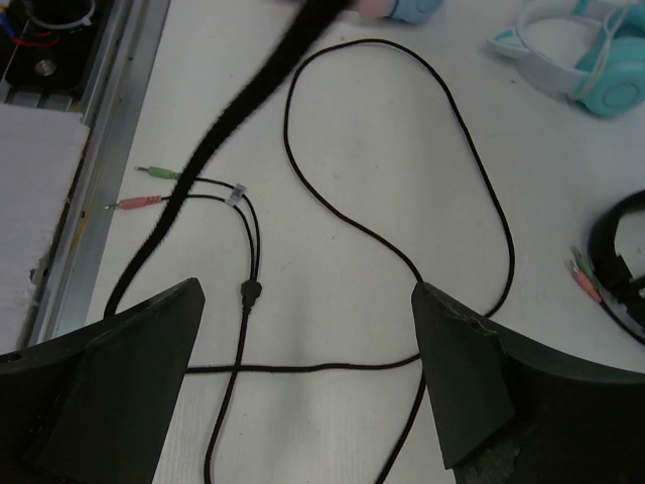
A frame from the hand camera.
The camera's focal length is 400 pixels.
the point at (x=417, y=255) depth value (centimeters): 37.5
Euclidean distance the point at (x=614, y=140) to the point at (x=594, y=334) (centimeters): 25.2
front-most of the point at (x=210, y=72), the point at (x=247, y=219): point at (x=247, y=219)
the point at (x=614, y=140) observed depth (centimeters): 46.9
